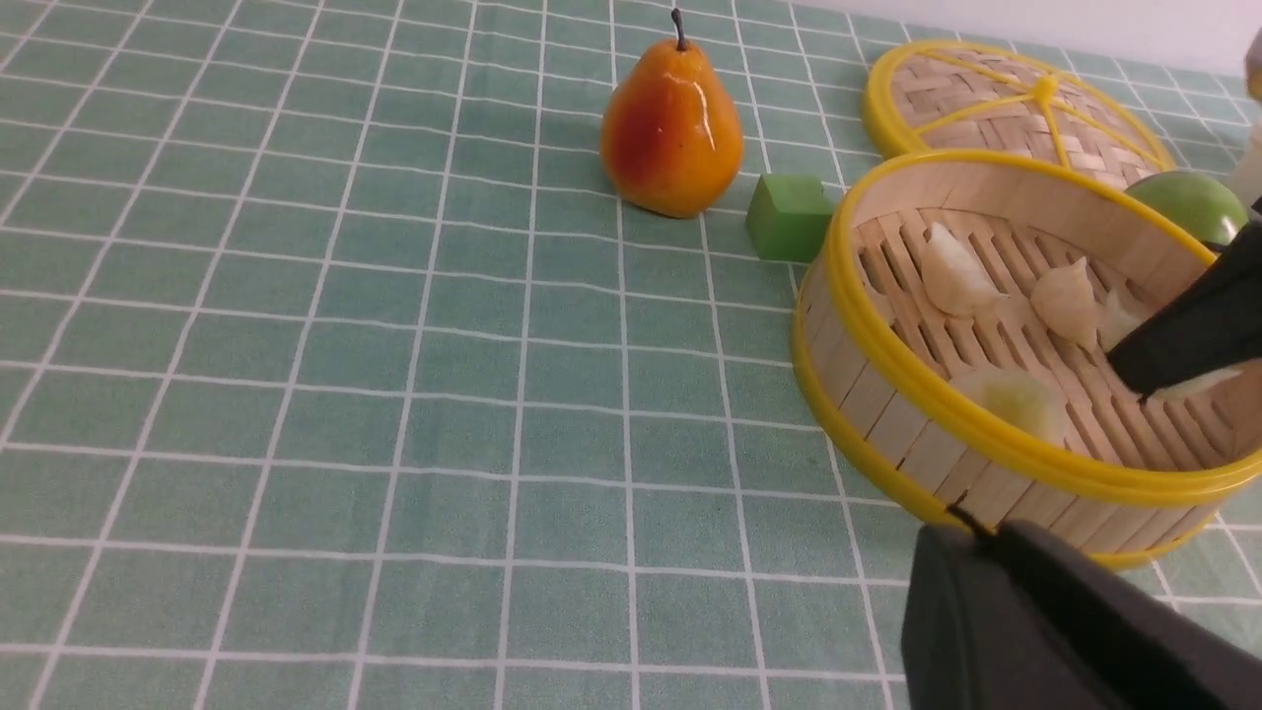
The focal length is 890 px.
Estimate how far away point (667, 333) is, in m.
0.439
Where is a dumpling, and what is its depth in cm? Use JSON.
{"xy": [961, 292], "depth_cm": 43.5}
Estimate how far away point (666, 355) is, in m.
0.429
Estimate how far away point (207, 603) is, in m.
0.309
